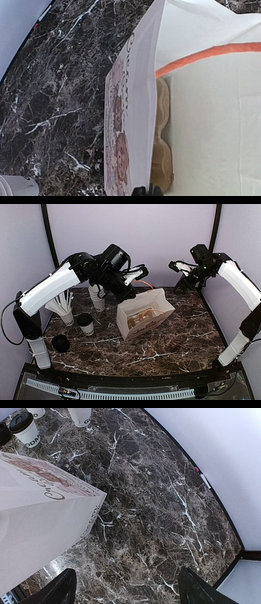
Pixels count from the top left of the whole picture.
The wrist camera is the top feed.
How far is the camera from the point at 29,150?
0.43 meters

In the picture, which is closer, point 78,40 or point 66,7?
point 78,40

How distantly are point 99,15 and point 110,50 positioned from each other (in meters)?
0.12

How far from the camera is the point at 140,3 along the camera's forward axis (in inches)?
18.86

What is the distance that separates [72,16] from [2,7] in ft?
0.68

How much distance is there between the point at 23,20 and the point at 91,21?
224 mm

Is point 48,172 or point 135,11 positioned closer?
point 48,172

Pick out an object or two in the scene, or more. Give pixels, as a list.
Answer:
- bag (216, 124)
- brown cardboard cup carrier (161, 141)

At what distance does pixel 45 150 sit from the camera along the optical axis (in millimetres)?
425

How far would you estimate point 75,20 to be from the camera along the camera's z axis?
50.2 cm

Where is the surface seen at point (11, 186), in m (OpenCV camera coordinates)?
(-0.234, 0.174, 0.313)

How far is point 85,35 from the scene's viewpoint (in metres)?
0.48

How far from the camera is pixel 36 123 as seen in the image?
0.45 m

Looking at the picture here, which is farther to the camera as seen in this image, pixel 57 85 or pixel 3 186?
pixel 57 85

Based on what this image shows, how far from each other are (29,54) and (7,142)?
250mm

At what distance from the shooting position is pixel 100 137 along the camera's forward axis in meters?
0.41

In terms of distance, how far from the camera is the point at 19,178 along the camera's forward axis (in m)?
0.37

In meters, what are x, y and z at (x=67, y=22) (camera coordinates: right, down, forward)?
(-0.177, -0.209, 0.506)
